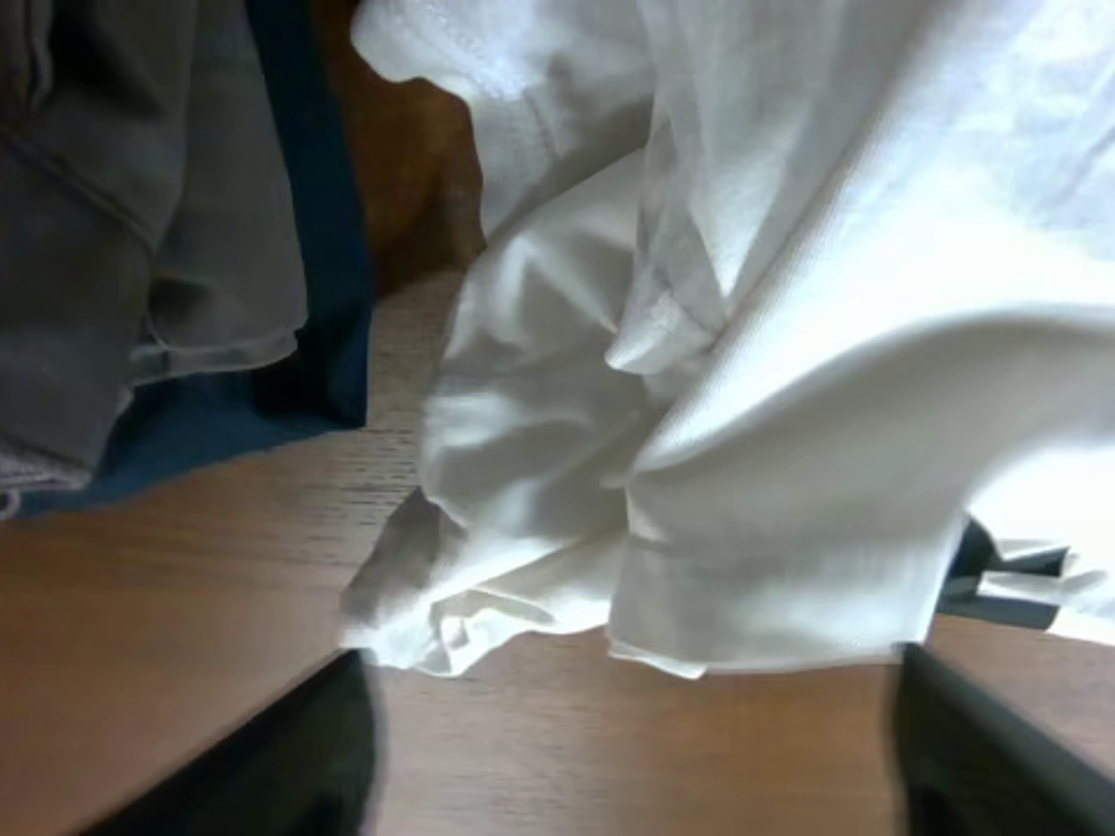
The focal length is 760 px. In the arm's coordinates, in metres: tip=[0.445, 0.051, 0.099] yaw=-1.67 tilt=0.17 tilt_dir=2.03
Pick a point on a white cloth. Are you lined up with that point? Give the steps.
White cloth: at (953, 277)
Going straight down, the gripper lands at: (674, 460)
Offset right in the image ≈ 0.043 m
Offset up in the image ≈ 0.036 m
Image right, in the arm's axes = (cos(yaw), sin(yaw)) = (cos(-1.67), sin(-1.67)) = (-0.099, -0.995)
Image up, in the arm's axes = (-sin(yaw), cos(yaw)) = (0.995, -0.099)
Move = offset right × image right + offset up × image up = 0.043 × (-0.099, -0.995) + 0.036 × (0.995, -0.099) = (0.032, -0.046) m
Target = tip + move = (0.445, 0.051) + (0.032, -0.046) = (0.477, 0.005) m
Length of the move = √(0.032² + (-0.046)²) = 0.056 m
Lined up (within 0.02 m)? 0.056 ≥ 0.02, so no
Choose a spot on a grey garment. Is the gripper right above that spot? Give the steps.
Grey garment: at (56, 207)
Going straight down, the gripper lands at: (674, 460)
Offset right in the image ≈ -0.082 m
Offset up in the image ≈ 0.050 m
Image right, in the arm's axes = (cos(yaw), sin(yaw)) = (cos(-1.67), sin(-1.67)) = (-0.099, -0.995)
Image up, in the arm's axes = (-sin(yaw), cos(yaw)) = (0.995, -0.099)
Move = offset right × image right + offset up × image up = -0.082 × (-0.099, -0.995) + 0.050 × (0.995, -0.099) = (0.058, 0.077) m
Target = tip + move = (0.445, 0.051) + (0.058, 0.077) = (0.503, 0.128) m
Length of the move = √(0.058² + 0.077²) = 0.096 m
Lined up (within 0.02 m)? 0.096 ≥ 0.02, so no
